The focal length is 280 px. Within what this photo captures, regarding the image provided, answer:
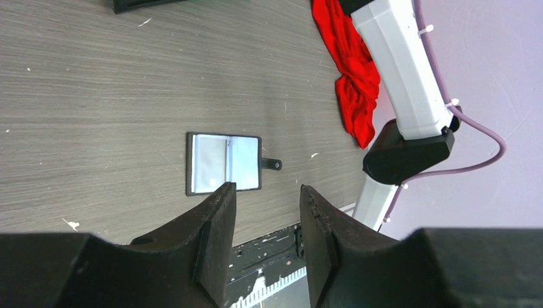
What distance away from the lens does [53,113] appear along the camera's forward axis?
0.33m

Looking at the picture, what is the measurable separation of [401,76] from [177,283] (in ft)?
1.14

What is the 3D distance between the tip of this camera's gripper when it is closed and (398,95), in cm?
27.1

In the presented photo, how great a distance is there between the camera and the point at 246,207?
1.747 ft

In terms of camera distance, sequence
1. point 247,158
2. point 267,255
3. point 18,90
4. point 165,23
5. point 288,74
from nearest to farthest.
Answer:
1. point 18,90
2. point 165,23
3. point 247,158
4. point 267,255
5. point 288,74

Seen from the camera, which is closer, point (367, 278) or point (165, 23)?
point (367, 278)

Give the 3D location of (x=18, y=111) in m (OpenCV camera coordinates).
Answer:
(-0.283, -0.050, 0.306)

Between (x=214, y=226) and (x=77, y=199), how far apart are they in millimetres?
338

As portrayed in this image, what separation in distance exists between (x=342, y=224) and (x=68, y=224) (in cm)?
37.5

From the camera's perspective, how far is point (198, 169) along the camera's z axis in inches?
17.86

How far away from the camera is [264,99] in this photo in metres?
0.57

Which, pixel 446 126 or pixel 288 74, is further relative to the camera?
pixel 288 74

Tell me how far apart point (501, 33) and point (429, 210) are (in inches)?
18.56

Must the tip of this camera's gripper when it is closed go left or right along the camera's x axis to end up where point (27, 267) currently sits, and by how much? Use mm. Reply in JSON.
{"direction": "left", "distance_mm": 25}

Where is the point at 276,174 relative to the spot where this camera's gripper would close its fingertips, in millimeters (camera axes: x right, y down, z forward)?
(13, 21, 440)

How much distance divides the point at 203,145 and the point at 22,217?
24.3 centimetres

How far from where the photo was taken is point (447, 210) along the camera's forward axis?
0.75m

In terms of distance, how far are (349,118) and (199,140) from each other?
457mm

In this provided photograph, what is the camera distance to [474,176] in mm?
698

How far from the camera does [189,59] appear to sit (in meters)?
0.45

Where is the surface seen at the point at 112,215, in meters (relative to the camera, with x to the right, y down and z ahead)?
(-0.215, 0.081, 0.372)

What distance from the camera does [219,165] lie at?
18.85 inches

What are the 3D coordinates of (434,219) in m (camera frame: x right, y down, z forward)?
(0.463, 0.181, 0.780)

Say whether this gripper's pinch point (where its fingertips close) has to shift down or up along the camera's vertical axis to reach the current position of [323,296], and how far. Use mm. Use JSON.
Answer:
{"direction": "down", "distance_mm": 24}

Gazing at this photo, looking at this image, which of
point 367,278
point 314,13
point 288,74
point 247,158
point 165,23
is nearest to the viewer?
point 367,278

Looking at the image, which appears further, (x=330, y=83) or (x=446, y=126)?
(x=330, y=83)

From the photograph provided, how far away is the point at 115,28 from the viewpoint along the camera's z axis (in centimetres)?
37.5
